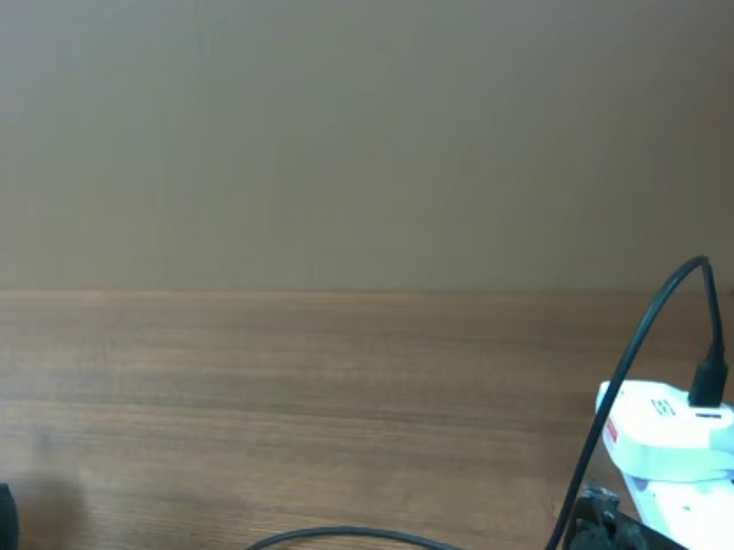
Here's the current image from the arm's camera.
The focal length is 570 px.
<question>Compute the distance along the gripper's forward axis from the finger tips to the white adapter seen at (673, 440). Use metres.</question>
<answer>0.175</answer>
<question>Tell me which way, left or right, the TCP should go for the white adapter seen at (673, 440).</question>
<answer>right</answer>
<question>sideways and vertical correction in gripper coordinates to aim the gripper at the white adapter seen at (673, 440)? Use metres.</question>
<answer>0.202 right; 0.115 down</answer>
